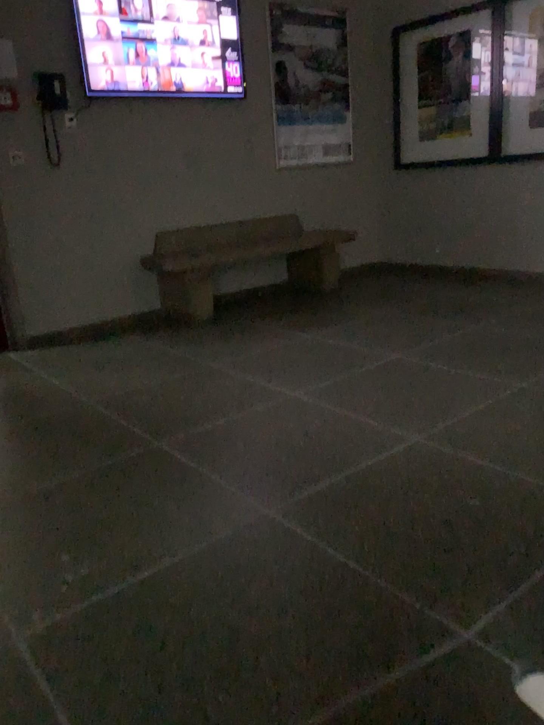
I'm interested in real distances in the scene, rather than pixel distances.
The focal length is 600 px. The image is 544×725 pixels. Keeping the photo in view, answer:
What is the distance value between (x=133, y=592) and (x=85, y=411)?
1348 mm

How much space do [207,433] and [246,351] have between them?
108 cm

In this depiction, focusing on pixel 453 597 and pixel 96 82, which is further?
pixel 96 82

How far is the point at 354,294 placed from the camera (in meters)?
4.66

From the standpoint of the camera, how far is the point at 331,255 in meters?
4.79

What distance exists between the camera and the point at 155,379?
3004 millimetres

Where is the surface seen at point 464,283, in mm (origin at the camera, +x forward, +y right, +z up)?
(4688, 1507, 555)

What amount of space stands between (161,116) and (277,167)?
42.4 inches

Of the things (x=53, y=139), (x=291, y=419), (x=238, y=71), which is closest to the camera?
(x=291, y=419)

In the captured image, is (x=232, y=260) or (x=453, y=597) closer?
(x=453, y=597)

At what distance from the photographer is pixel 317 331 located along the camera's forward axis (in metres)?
3.65

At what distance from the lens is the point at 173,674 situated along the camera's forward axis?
47.6 inches

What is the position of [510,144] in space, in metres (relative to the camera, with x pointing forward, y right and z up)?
(4.43, 1.76, 1.54)

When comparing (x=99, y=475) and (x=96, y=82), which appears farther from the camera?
(x=96, y=82)

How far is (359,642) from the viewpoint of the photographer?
4.12ft

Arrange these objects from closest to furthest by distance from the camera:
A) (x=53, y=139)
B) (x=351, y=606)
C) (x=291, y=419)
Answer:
(x=351, y=606)
(x=291, y=419)
(x=53, y=139)

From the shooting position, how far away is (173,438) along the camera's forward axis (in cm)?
232

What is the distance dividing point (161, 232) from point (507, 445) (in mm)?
3030

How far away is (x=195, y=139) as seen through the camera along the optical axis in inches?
173

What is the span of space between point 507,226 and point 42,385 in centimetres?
352

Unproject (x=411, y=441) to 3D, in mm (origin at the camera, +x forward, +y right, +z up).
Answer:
(2154, 500, -312)

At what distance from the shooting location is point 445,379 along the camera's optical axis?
2.68 m

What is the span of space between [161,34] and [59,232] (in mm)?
1492
